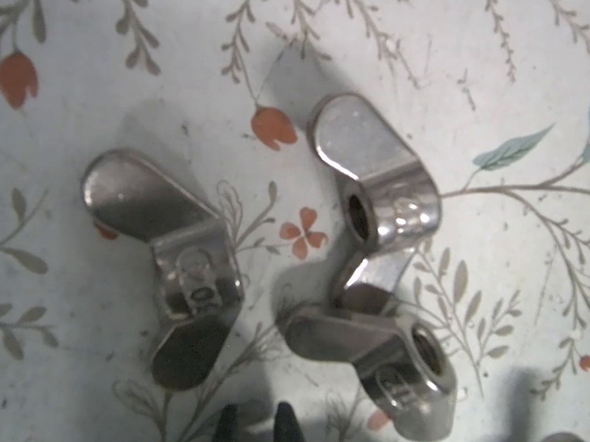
So how far away from us is the surface at column 530, row 233 in this picture? Roughly is fine. About 123 mm.
is the surface at column 132, row 389 further away than 120 mm from cam No.
How far away does the surface at column 4, row 45 sit from the point where this was shot? Roughly is fine. About 73 mm.
Not the pixel distance, the real one: how far is the surface at column 339, row 37 from the surface at column 132, row 389? Roughly is fine. About 96 mm.
Looking at this photo, is the surface at column 102, row 27 or the surface at column 451, row 417 farther from where the picture was taken? The surface at column 451, row 417.
